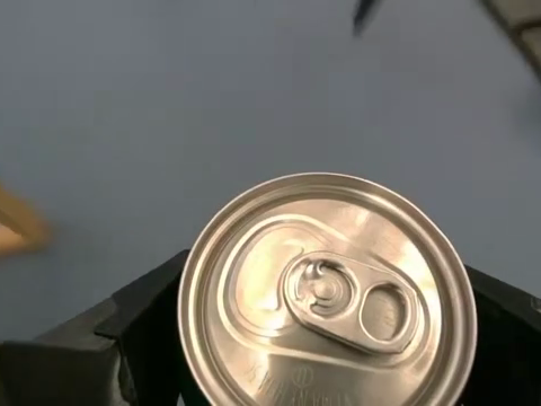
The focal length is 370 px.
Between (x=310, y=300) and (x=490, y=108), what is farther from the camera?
(x=490, y=108)

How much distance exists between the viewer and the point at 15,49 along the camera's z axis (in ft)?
1.202

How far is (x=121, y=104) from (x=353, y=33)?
249mm

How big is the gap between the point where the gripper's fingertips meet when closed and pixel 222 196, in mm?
187

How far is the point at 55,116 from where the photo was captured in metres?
0.325

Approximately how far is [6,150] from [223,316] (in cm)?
32.0

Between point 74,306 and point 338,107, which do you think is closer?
point 74,306

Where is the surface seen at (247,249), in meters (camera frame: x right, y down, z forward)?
(-0.005, 0.010, 0.082)

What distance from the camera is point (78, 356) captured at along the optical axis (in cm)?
5.1

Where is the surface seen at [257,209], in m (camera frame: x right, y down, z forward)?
(-0.003, 0.001, 0.087)

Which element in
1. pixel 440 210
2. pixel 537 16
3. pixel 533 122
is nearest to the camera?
pixel 440 210

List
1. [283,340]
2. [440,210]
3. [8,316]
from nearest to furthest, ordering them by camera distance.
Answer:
[283,340] → [8,316] → [440,210]

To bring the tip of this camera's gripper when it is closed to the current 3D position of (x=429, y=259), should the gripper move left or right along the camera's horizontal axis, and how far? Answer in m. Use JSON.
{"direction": "right", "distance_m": 0.024}

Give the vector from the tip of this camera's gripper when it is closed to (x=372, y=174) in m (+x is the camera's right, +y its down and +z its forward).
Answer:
(0.072, -0.044, 0.191)

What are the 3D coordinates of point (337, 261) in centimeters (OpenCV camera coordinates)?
(1.4, 1.3, 7.9)

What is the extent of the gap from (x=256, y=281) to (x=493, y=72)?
0.395m

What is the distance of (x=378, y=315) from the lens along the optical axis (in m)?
0.076

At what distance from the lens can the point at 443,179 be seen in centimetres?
29.9

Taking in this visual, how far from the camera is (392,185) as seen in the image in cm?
29.5

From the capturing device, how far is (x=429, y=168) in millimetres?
304

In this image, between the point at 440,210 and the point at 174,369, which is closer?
the point at 174,369

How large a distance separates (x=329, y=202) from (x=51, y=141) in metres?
0.304

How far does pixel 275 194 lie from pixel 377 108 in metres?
0.280

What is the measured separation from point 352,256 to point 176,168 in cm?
24.2

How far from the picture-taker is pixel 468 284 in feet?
0.256

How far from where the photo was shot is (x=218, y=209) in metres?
0.282

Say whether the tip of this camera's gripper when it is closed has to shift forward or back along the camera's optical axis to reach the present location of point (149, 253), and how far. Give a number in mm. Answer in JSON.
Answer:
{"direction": "forward", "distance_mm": 154}
